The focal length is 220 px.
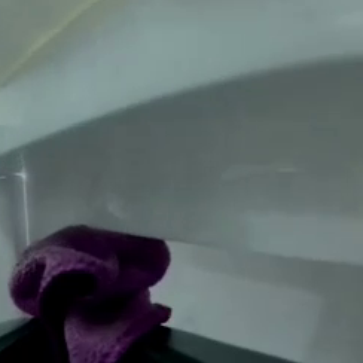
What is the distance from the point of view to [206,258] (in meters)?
0.232

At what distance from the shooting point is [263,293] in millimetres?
213

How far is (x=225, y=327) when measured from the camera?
22.3cm

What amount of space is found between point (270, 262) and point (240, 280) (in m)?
0.033

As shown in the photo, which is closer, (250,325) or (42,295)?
(42,295)

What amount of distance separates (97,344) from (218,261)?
178 mm

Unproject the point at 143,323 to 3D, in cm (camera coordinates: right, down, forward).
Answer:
(-1.1, 5.4, 7.8)

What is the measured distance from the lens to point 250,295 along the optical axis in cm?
21.7

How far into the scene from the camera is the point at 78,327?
6.8 centimetres

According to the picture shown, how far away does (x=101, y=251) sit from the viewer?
83mm

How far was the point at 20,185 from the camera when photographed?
98mm

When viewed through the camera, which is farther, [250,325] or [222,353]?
[250,325]

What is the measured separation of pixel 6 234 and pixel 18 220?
0.010 meters

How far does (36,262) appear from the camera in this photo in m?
0.072

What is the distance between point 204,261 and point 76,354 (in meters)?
0.182

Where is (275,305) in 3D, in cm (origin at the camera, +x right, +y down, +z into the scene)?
(9.7, 11.2, 20.8)
